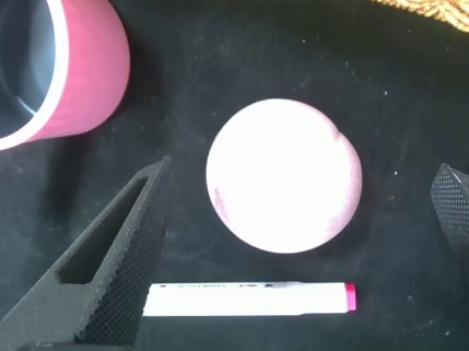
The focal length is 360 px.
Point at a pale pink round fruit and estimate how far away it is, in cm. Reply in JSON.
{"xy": [283, 162], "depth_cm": 14.1}
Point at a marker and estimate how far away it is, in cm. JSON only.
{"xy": [227, 299], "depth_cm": 18.9}
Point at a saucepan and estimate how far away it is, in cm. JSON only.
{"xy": [31, 49], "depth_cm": 18.6}
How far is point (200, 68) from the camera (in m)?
0.177
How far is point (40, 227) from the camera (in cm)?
20.9
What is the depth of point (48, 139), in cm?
19.6
